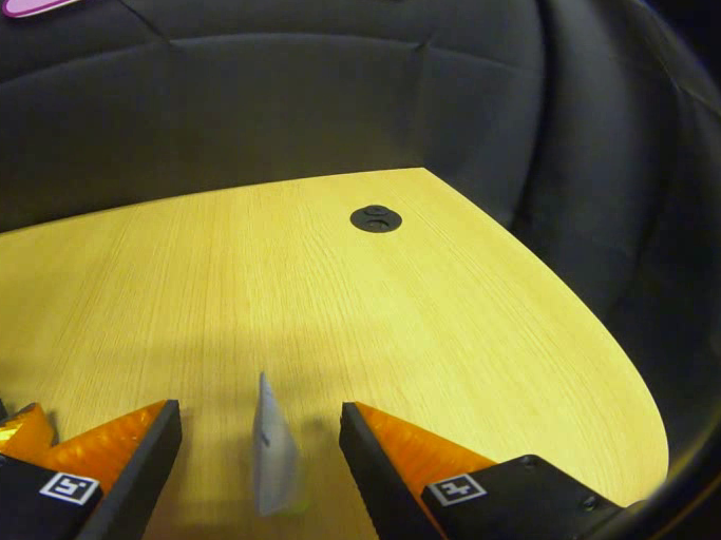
Query: Straight-line distance, the surface at <36, 301> to the surface at <58, 203>?
Result: 190 mm
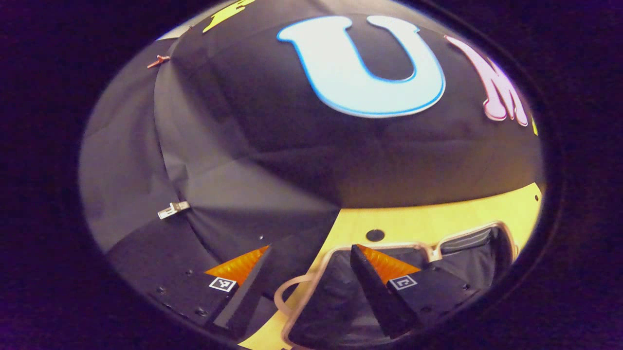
Query: Straight-line distance, the surface at <241, 246> to the surface at <305, 171>?
Result: 353 mm
